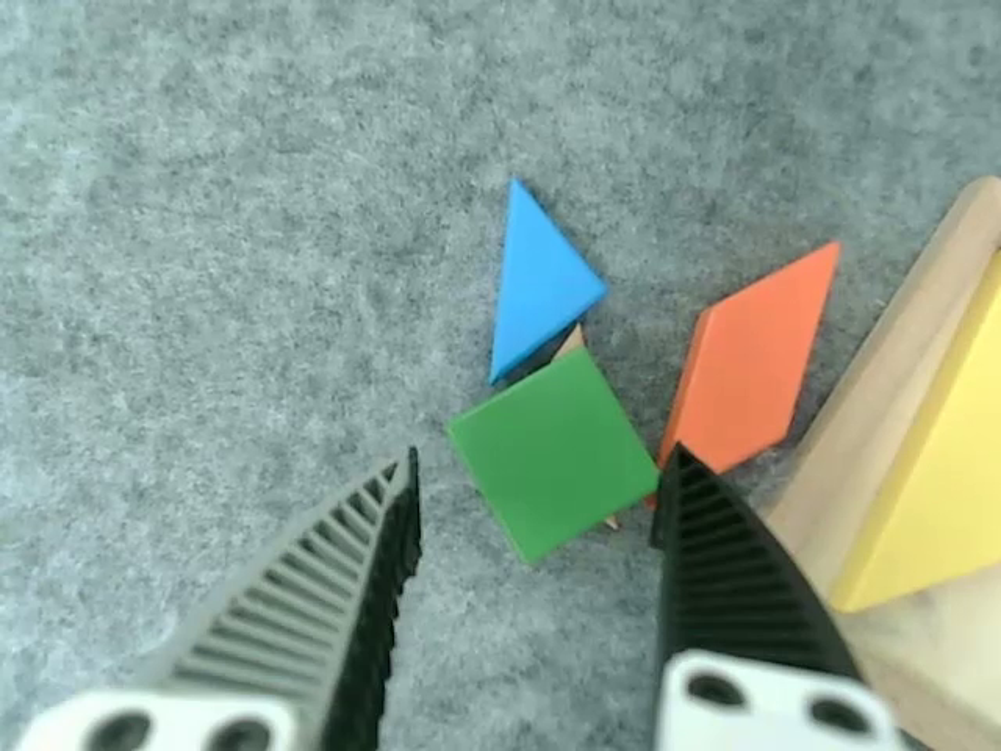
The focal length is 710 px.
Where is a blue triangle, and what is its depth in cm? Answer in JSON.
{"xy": [537, 282], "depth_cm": 14.6}
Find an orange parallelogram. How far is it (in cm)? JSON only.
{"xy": [754, 355], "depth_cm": 14.8}
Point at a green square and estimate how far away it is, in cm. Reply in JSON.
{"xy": [554, 452], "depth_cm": 13.9}
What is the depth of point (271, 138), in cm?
15.1
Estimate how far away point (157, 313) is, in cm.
15.0
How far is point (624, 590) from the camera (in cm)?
15.5
